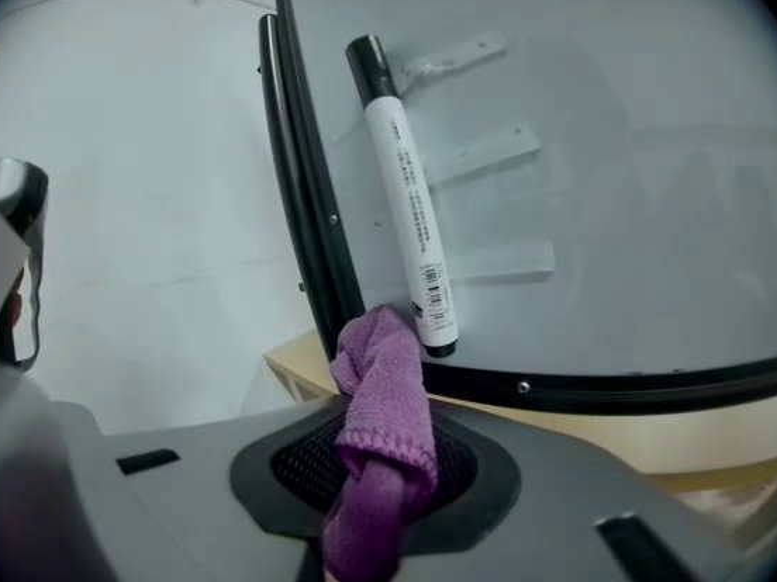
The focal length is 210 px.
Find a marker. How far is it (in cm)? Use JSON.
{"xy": [383, 110], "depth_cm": 7.0}
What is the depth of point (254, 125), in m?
0.455
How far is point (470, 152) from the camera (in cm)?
6.9
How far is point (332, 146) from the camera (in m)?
0.105
